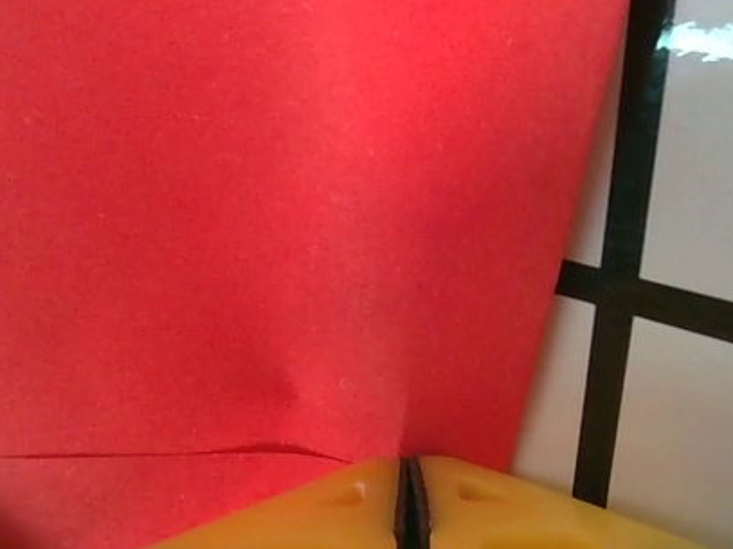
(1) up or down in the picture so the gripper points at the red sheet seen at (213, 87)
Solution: up
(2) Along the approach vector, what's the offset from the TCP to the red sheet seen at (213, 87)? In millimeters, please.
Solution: about 11 mm
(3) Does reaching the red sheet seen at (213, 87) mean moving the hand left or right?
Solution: left
